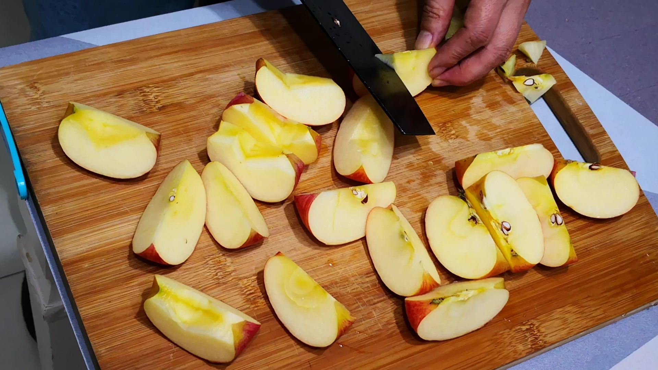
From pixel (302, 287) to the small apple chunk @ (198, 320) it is 7.3 cm.
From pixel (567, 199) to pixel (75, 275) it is 36.4 cm.
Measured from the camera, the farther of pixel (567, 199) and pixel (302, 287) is pixel (567, 199).
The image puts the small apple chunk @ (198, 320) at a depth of 48.7 cm.
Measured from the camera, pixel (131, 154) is 53.9 cm away.
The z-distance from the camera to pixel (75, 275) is 50.9 cm.
